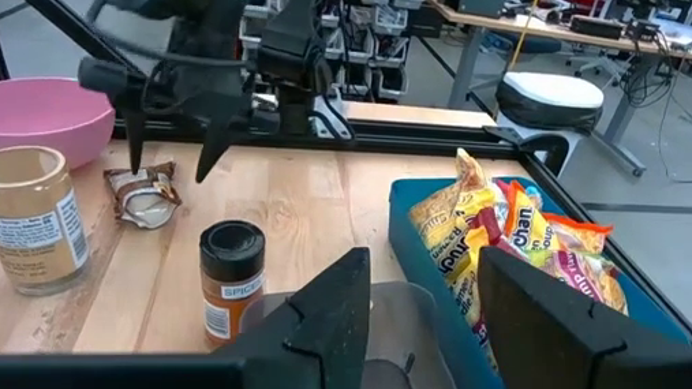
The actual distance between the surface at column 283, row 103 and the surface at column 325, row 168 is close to 10.7cm.
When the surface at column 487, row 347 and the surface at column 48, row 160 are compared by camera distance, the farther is the surface at column 48, row 160.
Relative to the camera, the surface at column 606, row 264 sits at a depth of 36.1cm.
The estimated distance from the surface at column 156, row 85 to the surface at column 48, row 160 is 10.1cm.
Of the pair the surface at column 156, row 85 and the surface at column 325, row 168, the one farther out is the surface at column 325, row 168.
